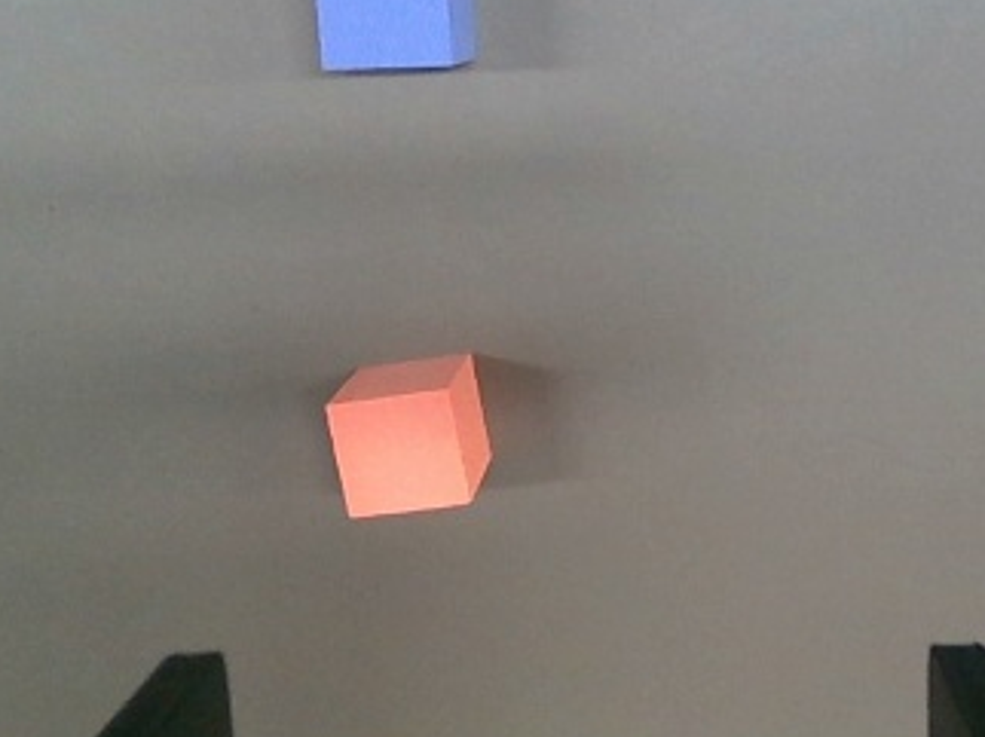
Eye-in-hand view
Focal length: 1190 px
If I slice the image with a vertical cut through the gripper, which piece, right or left, would contain the purple block located at [393, 4]?
A) right
B) left
Answer: B)
With a left-right mirroring error, which side of the gripper would the orange block located at [408, 435] show up on in the camera image, right or left?
A) left
B) right
Answer: B)
